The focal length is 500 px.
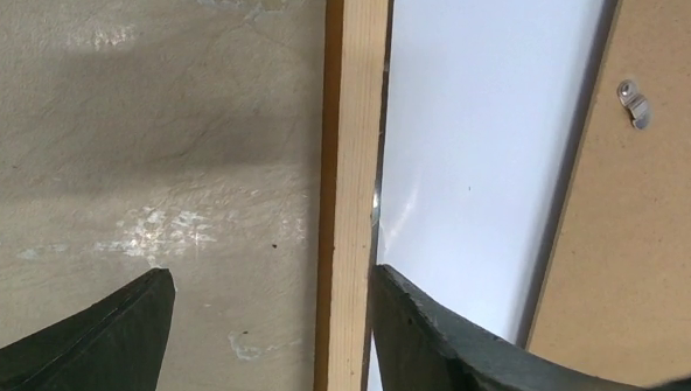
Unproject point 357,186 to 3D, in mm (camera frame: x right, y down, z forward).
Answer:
(4, -4, 195)

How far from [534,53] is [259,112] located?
111mm

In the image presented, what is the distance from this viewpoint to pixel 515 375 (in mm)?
73

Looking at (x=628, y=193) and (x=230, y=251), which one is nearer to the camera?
(x=230, y=251)

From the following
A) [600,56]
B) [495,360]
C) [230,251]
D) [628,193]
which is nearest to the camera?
[495,360]

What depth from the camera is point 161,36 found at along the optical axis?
0.523 feet

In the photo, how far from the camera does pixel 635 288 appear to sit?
25.8cm

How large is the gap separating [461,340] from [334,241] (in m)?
0.11

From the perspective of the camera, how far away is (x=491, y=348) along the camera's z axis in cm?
8.9

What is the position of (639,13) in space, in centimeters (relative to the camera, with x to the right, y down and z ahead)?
(11.8, -7.4, 21.3)

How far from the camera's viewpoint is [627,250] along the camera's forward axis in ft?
0.81

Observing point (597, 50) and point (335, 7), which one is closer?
point (335, 7)

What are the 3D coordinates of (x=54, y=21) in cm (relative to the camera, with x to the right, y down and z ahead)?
(-9.1, -5.5, 14.8)

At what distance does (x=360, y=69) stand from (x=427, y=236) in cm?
8.1

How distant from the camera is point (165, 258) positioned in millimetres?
186

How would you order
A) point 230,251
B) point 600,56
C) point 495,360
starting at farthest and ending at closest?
point 600,56
point 230,251
point 495,360

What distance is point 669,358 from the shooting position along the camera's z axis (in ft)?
0.93

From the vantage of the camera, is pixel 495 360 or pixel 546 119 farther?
pixel 546 119

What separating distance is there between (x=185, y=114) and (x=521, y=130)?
0.446ft

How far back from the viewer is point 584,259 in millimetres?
244

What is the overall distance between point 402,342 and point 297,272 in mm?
101

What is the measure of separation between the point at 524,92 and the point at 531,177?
0.126 ft

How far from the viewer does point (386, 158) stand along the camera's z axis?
0.20 m
